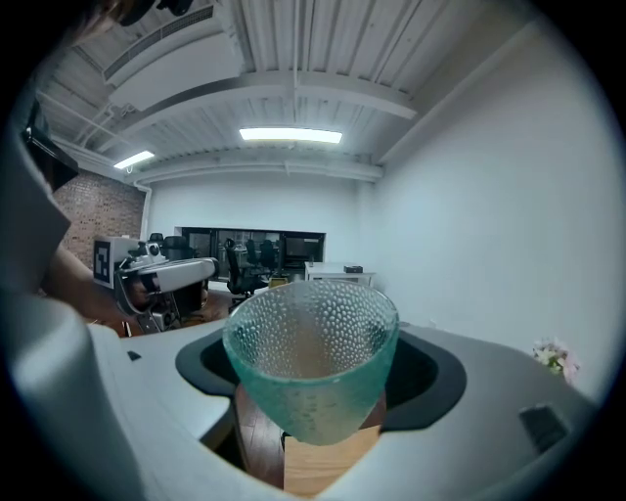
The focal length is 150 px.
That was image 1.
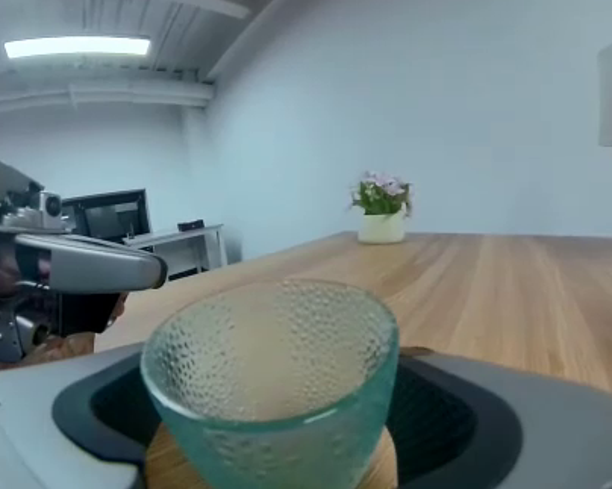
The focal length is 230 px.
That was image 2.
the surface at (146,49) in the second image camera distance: 1.11 metres
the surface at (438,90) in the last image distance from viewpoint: 0.86 metres
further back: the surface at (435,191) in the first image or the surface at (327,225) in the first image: The surface at (327,225) in the first image
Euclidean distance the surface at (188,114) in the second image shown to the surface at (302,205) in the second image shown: 1.96 metres
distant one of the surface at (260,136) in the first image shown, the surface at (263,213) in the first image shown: The surface at (263,213) in the first image shown
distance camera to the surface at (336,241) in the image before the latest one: 2.75 metres
